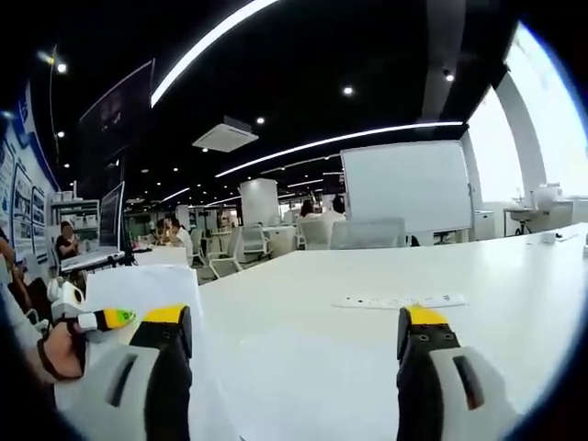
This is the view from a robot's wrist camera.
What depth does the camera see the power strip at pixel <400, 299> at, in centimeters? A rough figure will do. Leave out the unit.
36
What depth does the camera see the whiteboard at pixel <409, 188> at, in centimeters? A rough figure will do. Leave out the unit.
106
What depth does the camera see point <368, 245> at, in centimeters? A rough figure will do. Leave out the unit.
102
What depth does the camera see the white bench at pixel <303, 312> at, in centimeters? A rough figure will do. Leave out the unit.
38
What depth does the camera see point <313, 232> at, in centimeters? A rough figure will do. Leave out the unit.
237
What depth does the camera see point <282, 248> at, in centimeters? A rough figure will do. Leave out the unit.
385
